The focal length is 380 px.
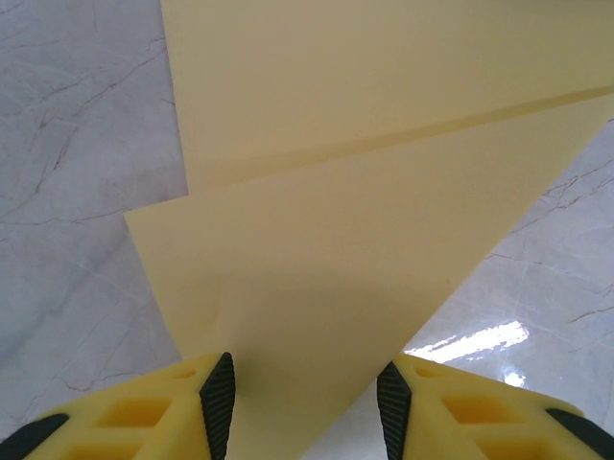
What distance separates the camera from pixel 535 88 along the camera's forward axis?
111 millimetres

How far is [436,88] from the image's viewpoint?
0.110m

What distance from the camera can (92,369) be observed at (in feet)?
0.354

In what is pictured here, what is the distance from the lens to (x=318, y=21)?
107 millimetres

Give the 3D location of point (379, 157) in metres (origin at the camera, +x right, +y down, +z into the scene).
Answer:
(0.022, -0.021, 0.106)

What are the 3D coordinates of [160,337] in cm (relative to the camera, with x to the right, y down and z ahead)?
(-4.1, 3.1, 10.9)

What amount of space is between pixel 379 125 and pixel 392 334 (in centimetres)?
5.9

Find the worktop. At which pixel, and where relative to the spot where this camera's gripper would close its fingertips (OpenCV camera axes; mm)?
(78,144), offset (-65, -60, 14)

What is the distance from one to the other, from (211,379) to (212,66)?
0.276 ft

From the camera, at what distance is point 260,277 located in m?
0.101

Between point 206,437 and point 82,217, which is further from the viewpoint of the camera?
point 82,217

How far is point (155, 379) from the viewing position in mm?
75

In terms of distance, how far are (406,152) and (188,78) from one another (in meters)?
0.066

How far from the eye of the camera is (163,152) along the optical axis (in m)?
0.108

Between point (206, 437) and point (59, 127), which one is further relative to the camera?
point (59, 127)

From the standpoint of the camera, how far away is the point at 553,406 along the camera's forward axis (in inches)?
2.50

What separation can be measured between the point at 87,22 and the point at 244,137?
0.055m
